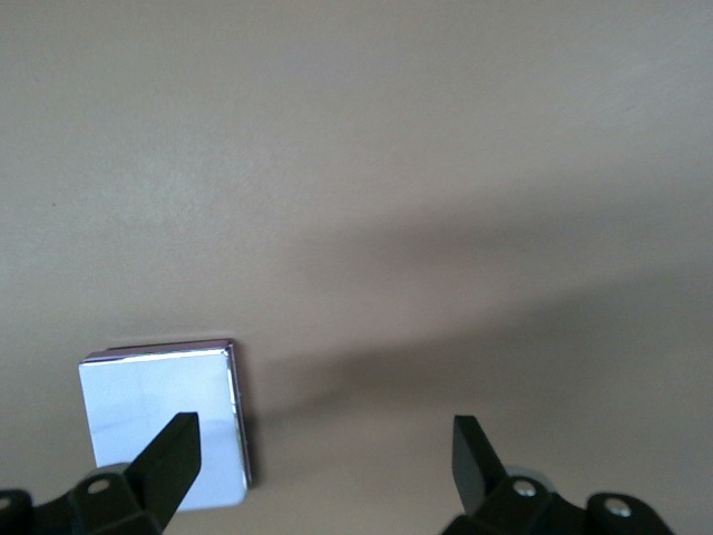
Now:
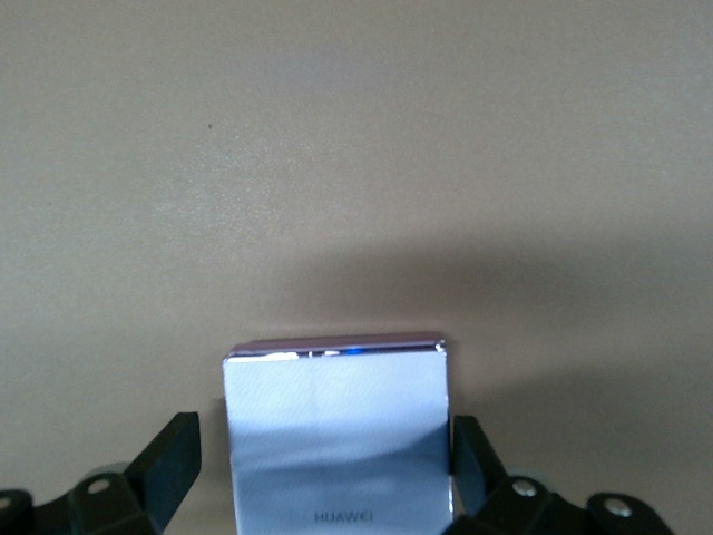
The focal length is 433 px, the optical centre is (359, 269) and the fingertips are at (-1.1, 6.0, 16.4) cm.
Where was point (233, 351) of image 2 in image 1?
[86, 358]
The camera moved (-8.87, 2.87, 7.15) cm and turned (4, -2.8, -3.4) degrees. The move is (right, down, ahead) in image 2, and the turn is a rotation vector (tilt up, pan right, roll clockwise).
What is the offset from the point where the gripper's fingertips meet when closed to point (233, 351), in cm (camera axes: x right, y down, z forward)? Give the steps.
In image 1: (86, 358)
Lens distortion: small
Corrected for the turn = (86, 358) rotated by (-4, 2.8, 3.4) degrees = (105, 371)
Parallax in x = 105 − 233 = -128 px
Pixels from centre = 105 − 359 = -254 px
Depth = (focal length × move right − pixels from centre × move ahead) ÷ parallax = (433 × (-8.87) − (-254) × 7.15) ÷ (-128) = (-3840.71 − (-1816.1)) ÷ (-128) = -2024.61 ÷ (-128) = 15.8 cm
Right of the camera = (x − centre x) × depth ÷ focal length = (233 − 359) × 15.8 ÷ 433 = -4.6 cm
Down from the camera = (y − centre y) × depth ÷ focal length = (351 − 269) × 15.8 ÷ 433 = 3.0 cm
Offset = (right, down, depth) − fingertips = (-4.6, 3.0, 15.8) − (-1.1, 6.0, 16.4) = (-3.5, -3.0, -0.6) cm
Is that point where the fingertips would close? no
